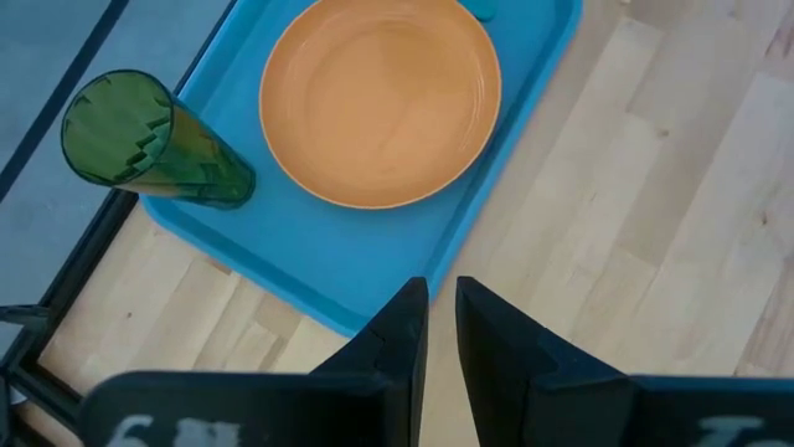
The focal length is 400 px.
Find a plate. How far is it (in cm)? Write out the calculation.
Location: (381, 86)
Opposite edges: (259, 104), (499, 104)
Size in pixels = 499 − 259 = 240 px
Real size ≈ 24.7 cm
Depth = focal length × real size ÷ size in pixels = 400 × 24.7 ÷ 240 = 41.2 cm
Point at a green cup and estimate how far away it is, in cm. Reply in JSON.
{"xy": [164, 163], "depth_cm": 29.1}
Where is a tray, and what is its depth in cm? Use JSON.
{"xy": [331, 255], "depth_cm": 41.8}
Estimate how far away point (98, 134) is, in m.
0.31
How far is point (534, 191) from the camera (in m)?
0.41
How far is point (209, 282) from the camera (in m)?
0.43
